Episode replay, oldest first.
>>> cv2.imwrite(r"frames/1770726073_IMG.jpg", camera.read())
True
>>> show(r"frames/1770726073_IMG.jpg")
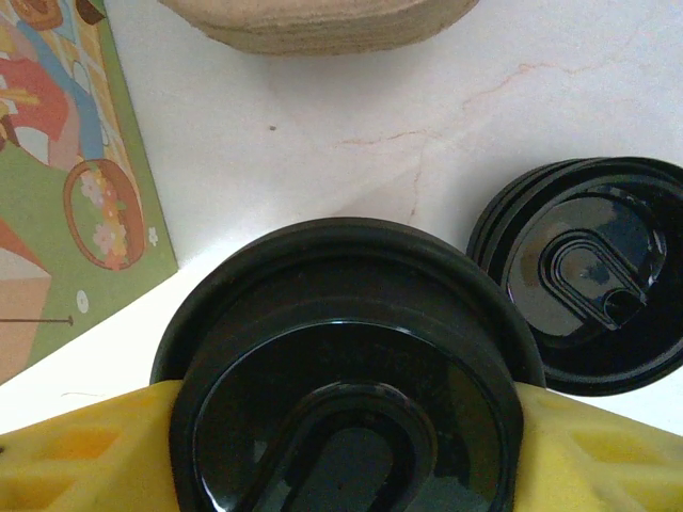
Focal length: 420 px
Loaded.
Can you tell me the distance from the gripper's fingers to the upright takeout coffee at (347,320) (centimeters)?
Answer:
Roughly 3.3 centimeters.
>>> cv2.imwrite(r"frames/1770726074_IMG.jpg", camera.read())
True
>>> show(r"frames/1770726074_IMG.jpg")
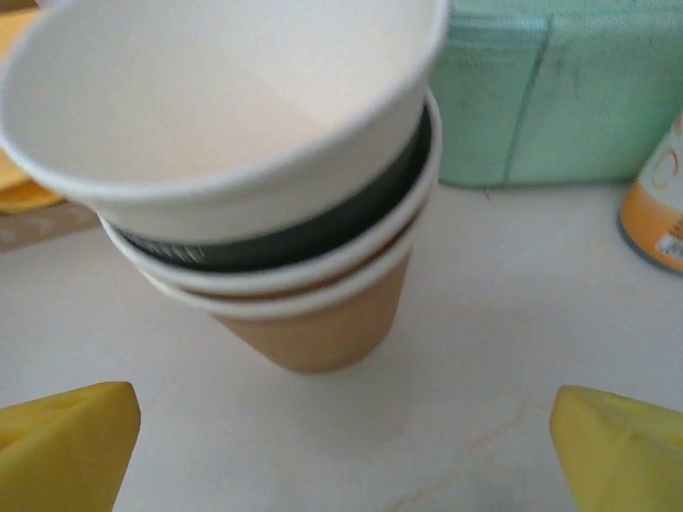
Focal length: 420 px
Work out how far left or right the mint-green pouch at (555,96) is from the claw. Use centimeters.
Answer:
8.6 centimeters right.
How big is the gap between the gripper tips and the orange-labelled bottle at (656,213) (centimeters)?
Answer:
Roughly 15.3 centimeters.
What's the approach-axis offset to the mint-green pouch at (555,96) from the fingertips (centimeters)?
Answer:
Roughly 11.4 centimeters.
